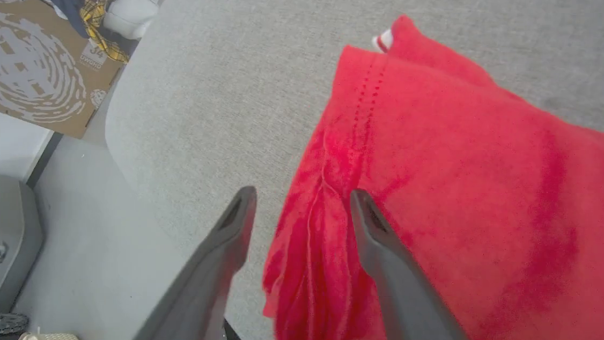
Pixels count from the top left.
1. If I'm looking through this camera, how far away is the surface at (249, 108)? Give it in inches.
8.5 inches
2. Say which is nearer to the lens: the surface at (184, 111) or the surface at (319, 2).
the surface at (319, 2)
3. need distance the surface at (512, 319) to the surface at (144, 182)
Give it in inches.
12.5 inches
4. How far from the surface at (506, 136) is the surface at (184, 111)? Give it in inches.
10.4 inches
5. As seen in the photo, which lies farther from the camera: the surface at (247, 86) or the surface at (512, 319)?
the surface at (247, 86)
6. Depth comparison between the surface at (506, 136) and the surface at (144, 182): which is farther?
the surface at (144, 182)
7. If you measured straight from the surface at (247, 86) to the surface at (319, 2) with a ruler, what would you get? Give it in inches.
3.4 inches
